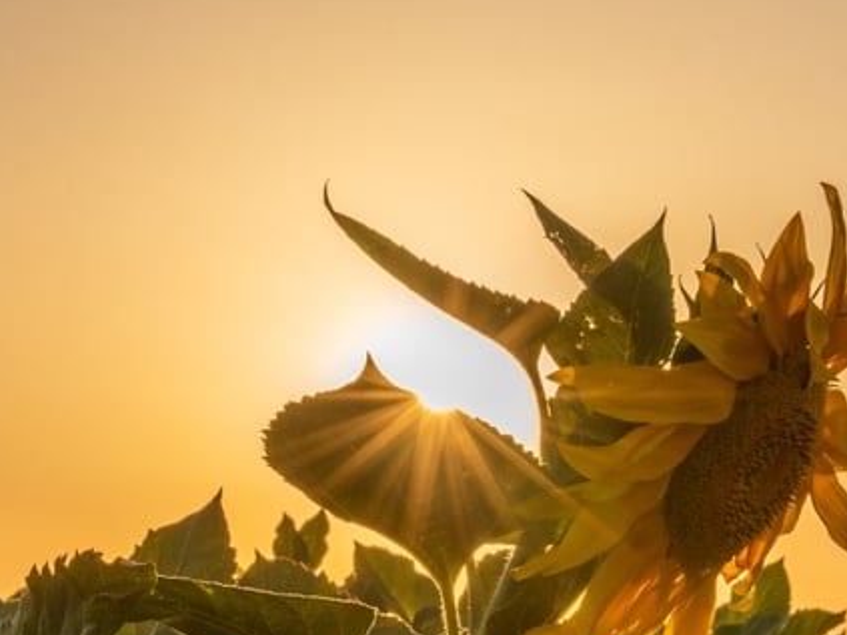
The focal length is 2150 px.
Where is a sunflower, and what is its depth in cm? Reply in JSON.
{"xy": [713, 453], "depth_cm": 98.7}
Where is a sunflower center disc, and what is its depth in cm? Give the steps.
Location: (743, 471)
Edge pixels: (677, 563), (809, 377)
Size in pixels = √((809 − 677)² + (563 − 377)²) = 228 px
Real size ≈ 10.6 cm
Distance from the camera = focal length × real size / size in pixels = 2150 × 10.6 / 228 = 100.0 cm
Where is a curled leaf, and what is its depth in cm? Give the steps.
Location: (407, 467)
Edge pixels: (271, 419), (529, 513)
Size in pixels = √((529 − 271)² + (513 − 419)²) = 275 px
Real size ≈ 10.3 cm
Distance from the camera = focal length × real size / size in pixels = 2150 × 10.3 / 275 = 80.5 cm
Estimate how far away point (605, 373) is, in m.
0.873
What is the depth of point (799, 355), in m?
1.009
